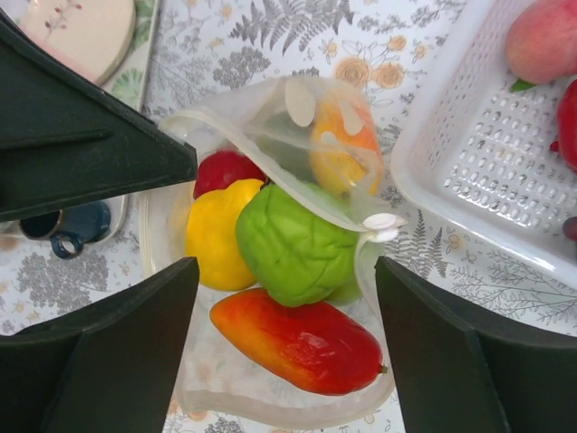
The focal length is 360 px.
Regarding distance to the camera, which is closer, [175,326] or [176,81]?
[175,326]

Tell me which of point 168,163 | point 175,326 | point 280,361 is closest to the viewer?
point 175,326

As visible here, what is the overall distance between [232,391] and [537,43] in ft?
1.444

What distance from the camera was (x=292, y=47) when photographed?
1.402 feet

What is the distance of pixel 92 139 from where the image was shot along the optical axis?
0.133 metres

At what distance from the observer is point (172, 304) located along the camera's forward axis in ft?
0.377

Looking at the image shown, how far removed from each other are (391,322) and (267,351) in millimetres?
118

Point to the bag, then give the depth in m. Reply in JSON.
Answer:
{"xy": [271, 398], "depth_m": 0.375}

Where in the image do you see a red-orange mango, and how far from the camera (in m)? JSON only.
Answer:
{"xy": [298, 345], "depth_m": 0.215}

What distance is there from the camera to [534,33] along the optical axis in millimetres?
291

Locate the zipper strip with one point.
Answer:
(281, 182)

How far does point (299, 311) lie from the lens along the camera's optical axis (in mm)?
229

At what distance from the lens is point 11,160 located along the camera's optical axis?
12.3cm

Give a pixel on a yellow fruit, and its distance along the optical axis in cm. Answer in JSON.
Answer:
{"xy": [216, 236], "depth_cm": 25.0}

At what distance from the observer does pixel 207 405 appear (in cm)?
39.3

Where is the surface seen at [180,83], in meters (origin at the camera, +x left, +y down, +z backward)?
(0.141, -0.173, -0.465)

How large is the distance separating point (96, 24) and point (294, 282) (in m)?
0.510

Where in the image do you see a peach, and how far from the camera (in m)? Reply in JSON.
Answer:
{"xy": [543, 40], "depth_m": 0.288}

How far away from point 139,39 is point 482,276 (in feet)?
1.682

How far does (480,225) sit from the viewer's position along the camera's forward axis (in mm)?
249

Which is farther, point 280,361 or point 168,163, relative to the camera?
point 280,361

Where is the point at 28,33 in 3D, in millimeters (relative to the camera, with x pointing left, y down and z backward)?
(392, -275, -535)
